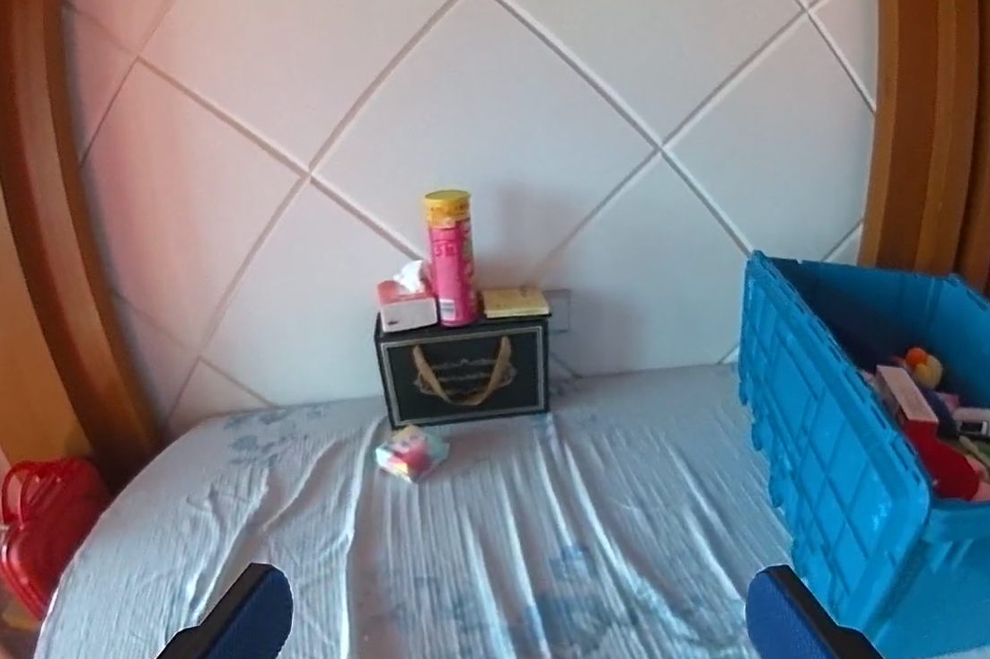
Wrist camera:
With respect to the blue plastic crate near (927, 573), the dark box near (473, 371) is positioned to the left in the frame.
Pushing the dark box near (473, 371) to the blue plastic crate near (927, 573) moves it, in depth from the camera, closer
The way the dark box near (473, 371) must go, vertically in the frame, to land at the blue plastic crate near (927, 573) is down.
